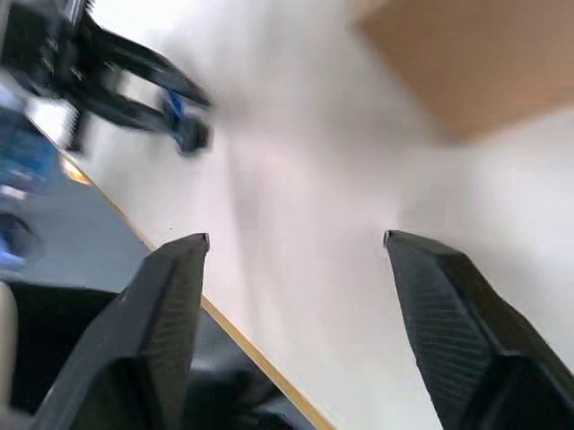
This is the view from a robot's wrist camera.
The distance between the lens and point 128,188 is 9.9 inches.
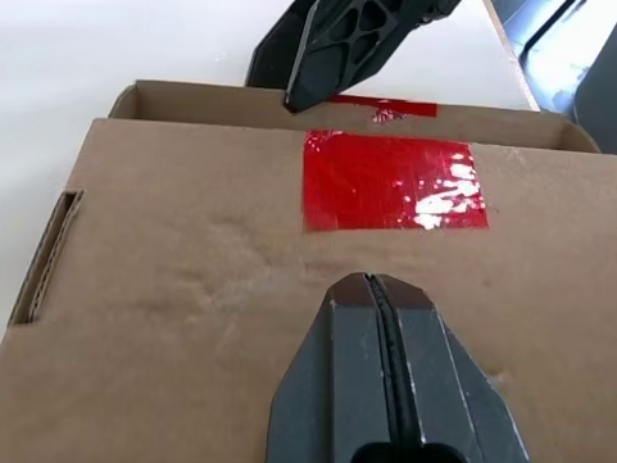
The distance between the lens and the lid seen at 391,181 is 5.2 inches.
